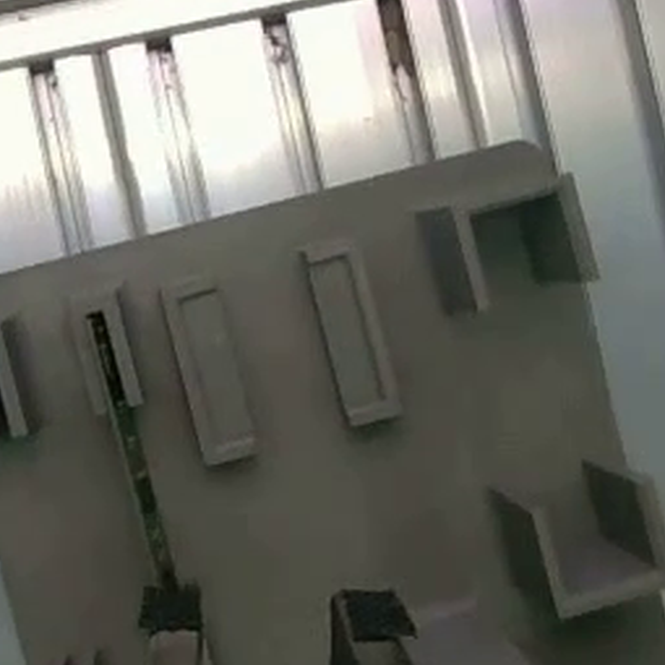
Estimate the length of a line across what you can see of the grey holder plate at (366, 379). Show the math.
Actual span ~ 20.4 cm
Edge pixels: (9, 588), (614, 430)
Apparent span = sqrt((614 - 9)**2 + (588 - 430)**2) = 625 px
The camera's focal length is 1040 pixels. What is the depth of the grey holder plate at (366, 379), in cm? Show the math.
Distance from the camera = focal length * actual span / apparent span = 1040 * 20.4 / 625 = 33.9 cm
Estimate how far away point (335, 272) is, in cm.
32.9
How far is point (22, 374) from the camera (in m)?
0.324
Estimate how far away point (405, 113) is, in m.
0.354
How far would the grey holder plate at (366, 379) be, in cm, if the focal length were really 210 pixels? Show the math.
Distance from the camera = focal length * actual span / apparent span = 210 * 20.4 / 625 = 6.9 cm
